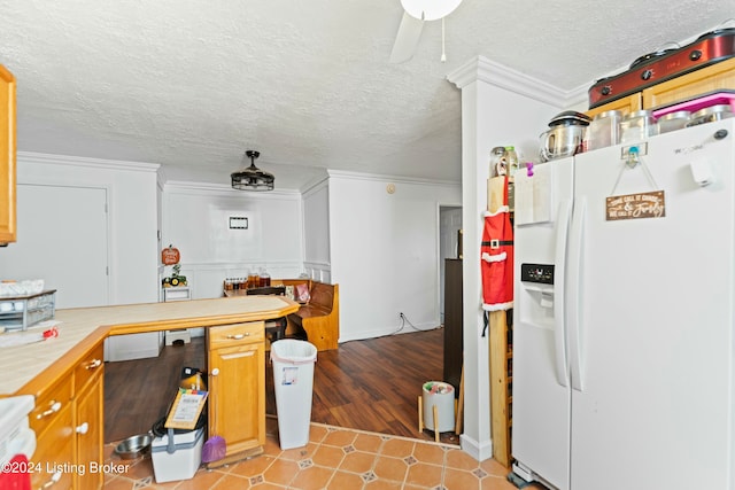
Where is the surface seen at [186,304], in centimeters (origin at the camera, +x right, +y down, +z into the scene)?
(-124, 41, 221)

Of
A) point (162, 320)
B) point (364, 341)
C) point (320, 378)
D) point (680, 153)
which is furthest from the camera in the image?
point (364, 341)

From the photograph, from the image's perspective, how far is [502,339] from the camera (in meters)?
1.85

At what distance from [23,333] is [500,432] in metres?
2.47

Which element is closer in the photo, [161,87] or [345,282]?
[161,87]

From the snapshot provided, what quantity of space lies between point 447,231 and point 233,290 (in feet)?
12.3

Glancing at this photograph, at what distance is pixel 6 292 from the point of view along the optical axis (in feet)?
4.97

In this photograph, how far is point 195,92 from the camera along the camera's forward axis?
2100 mm

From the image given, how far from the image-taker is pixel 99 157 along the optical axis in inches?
140

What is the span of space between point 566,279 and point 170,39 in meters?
2.21

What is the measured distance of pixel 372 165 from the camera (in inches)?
161

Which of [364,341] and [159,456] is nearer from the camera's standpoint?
[159,456]

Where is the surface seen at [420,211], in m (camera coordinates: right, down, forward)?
(0.83, -0.52, 5.00)

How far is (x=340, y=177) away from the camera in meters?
4.37

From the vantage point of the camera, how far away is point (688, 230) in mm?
1146

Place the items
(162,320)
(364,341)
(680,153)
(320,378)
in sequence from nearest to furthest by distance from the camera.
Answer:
(680,153) < (162,320) < (320,378) < (364,341)

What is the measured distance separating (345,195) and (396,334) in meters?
2.14

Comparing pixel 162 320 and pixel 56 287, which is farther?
pixel 56 287

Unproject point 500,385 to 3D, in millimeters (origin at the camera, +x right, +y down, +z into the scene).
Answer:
(763, 806, 1858)

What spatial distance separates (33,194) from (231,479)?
369 cm

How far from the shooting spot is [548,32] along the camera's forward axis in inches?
61.7

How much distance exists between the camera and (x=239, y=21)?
1.46 metres

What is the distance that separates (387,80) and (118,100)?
183 centimetres
